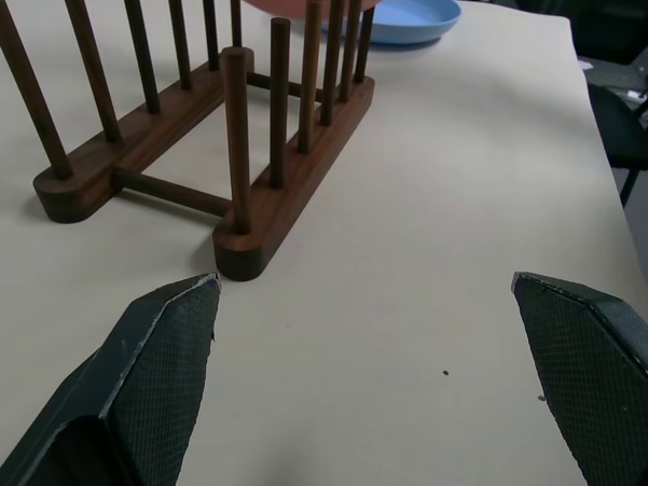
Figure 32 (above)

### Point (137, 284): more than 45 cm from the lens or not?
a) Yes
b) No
b

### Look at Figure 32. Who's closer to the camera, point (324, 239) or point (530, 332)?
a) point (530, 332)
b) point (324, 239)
a

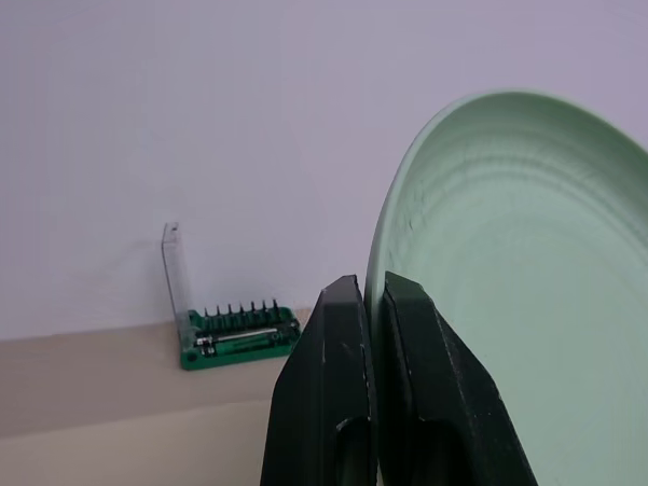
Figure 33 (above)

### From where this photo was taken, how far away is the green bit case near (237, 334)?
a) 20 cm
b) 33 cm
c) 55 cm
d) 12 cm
c

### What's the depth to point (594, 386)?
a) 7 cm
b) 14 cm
b

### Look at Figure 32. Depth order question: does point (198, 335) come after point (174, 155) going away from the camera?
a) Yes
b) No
b

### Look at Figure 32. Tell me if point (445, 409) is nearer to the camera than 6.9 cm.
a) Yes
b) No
b

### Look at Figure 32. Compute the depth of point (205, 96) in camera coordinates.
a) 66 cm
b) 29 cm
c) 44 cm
b

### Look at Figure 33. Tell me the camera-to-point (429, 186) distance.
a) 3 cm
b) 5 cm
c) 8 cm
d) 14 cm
d

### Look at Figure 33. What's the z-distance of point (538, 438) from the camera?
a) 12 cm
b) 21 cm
a

